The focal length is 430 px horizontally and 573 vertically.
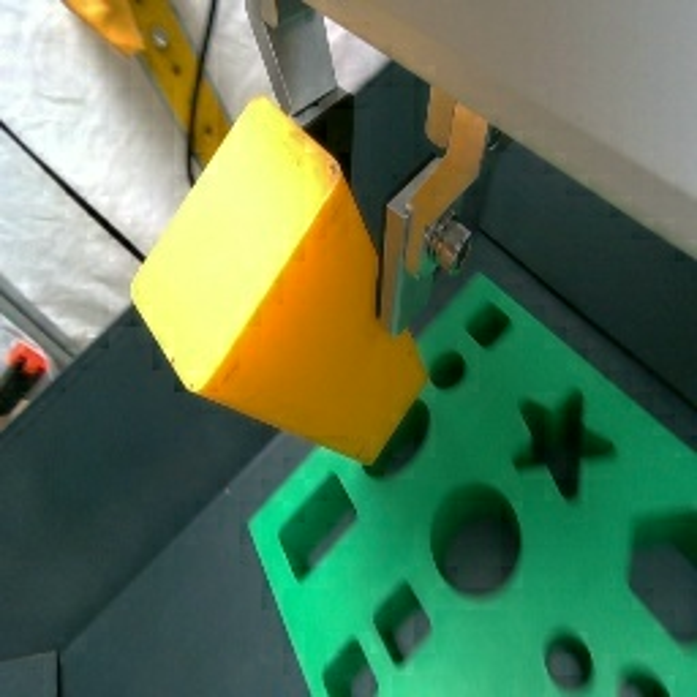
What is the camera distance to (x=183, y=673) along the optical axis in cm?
33.4

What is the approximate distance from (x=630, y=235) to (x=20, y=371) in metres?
0.470

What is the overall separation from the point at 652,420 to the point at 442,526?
0.434ft

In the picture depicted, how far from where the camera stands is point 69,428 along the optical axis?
329 mm

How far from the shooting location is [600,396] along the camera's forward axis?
260mm

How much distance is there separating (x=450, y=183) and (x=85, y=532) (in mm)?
378

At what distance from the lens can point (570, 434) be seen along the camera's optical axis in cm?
29.7

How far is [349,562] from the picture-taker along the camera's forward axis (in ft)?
0.896

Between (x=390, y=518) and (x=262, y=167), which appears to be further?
(x=390, y=518)

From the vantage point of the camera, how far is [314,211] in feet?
0.367

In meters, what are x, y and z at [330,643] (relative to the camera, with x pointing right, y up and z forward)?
(-0.006, -0.134, 0.256)

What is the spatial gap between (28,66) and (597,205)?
1.407 ft

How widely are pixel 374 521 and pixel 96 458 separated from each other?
231 millimetres

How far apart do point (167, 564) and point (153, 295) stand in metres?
0.325

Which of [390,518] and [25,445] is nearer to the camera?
[390,518]

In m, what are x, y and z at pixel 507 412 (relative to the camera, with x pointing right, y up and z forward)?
(0.109, -0.031, 0.277)

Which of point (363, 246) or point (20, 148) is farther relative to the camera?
point (20, 148)

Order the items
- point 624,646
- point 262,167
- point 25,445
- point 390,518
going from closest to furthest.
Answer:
point 262,167
point 624,646
point 390,518
point 25,445

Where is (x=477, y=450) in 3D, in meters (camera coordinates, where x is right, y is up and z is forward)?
(0.089, -0.049, 0.274)

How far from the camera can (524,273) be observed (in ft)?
1.231

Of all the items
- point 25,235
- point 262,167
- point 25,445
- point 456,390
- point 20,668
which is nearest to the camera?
point 262,167

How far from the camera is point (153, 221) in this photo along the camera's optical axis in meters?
0.394

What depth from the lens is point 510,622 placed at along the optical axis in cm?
22.7
